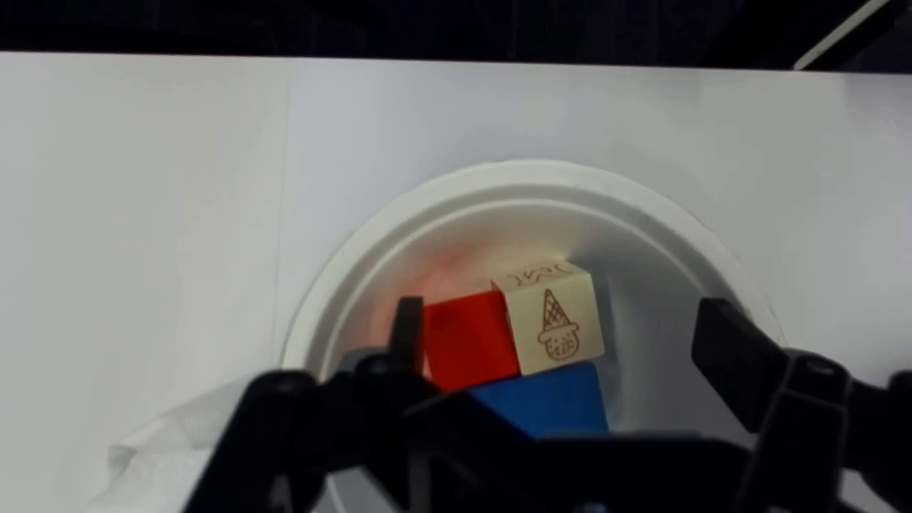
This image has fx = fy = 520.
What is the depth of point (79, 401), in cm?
22.4
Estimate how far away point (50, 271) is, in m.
0.231
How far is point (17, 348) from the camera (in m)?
0.228
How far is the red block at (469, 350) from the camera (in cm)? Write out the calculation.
True size ≈ 3.1 cm
Edge pixels: (458, 298), (477, 384)
Size in pixels = √((477 - 458)² + (384 - 298)²) = 88 px
Depth = focal length · true size / size in pixels = 520 · 3.1 / 88 = 18.3 cm
